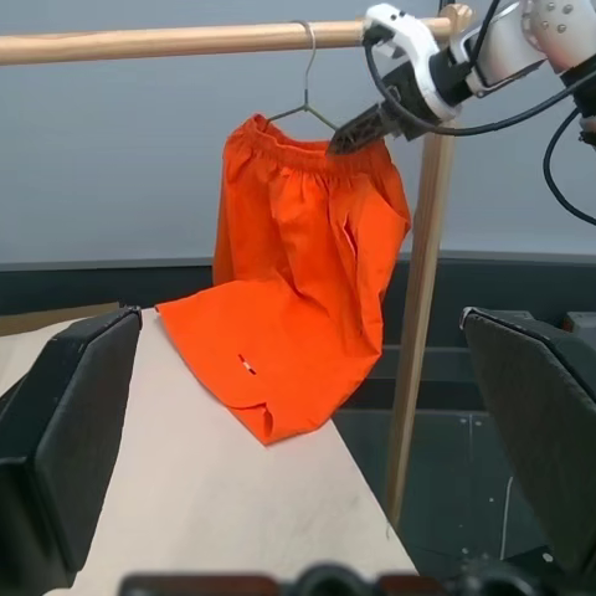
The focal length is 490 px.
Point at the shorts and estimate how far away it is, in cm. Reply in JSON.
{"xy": [293, 275], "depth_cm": 61.0}
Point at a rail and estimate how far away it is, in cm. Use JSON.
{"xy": [108, 46], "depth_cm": 55.7}
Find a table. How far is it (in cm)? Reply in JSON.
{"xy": [220, 498], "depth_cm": 37.7}
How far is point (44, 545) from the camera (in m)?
0.07
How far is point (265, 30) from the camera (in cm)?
51.5
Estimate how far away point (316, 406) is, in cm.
45.1
